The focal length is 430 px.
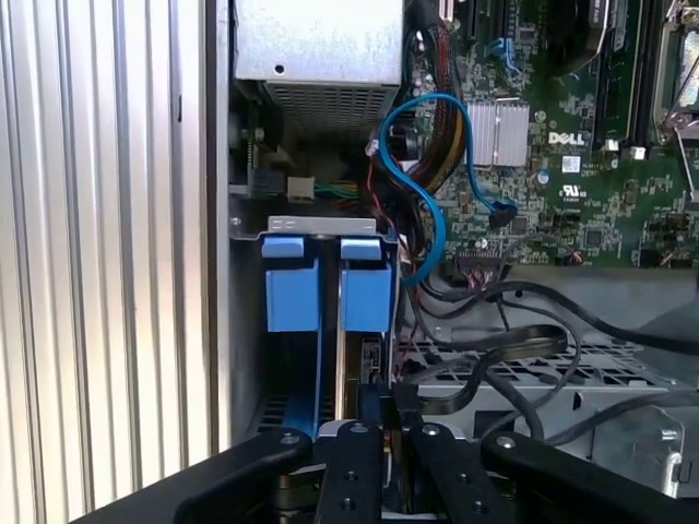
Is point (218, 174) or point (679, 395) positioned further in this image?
point (679, 395)

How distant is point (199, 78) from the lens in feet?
1.055

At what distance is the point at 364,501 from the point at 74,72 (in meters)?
0.364

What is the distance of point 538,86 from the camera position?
30.1 centimetres

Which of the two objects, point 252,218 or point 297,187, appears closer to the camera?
point 252,218

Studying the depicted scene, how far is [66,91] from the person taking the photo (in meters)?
0.316

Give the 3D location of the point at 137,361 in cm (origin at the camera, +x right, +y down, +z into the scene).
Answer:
(-17.2, 7.6, 34.5)

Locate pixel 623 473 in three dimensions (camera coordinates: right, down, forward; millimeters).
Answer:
(143, 108, 224)

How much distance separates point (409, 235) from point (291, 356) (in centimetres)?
12.8

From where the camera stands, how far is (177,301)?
34.0 centimetres

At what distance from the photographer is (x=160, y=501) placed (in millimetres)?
83

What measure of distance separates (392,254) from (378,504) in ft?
0.375

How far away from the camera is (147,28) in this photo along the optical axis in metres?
0.315

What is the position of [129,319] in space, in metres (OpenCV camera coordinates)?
(-0.175, 0.041, 0.340)

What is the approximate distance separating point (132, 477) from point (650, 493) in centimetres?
38.9

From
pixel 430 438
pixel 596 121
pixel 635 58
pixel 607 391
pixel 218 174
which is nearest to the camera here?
pixel 430 438

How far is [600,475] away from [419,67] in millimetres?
240

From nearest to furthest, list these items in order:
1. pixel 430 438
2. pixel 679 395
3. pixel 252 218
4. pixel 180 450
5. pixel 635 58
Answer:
pixel 430 438 → pixel 252 218 → pixel 679 395 → pixel 635 58 → pixel 180 450

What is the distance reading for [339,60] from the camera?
16.0 cm

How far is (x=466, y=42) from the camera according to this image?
29.6 cm

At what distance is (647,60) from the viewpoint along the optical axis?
0.288 metres

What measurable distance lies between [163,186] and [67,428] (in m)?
0.215

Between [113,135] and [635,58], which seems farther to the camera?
[113,135]
